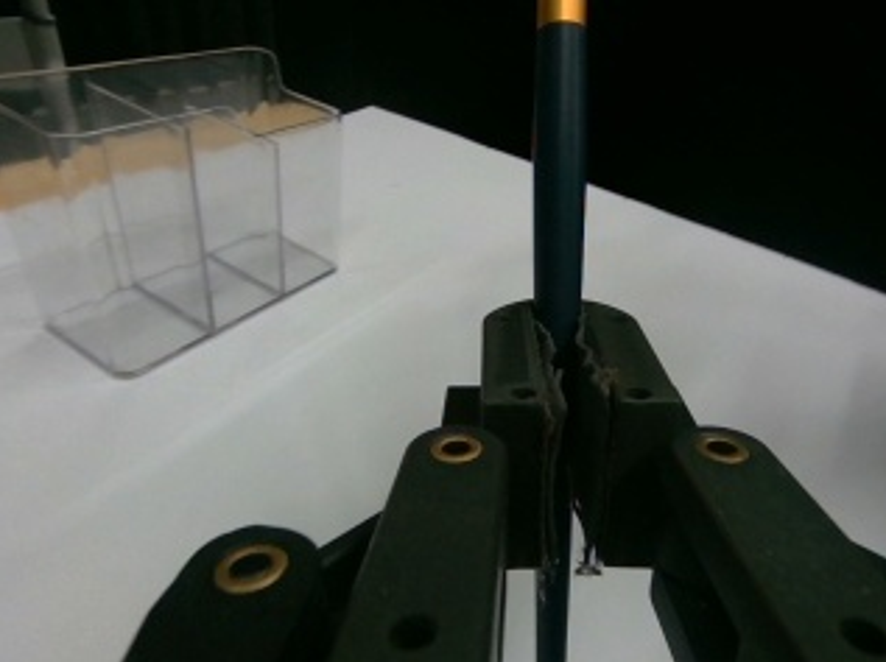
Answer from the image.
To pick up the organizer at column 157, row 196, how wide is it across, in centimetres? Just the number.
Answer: 13.6
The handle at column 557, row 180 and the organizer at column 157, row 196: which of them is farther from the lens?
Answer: organizer
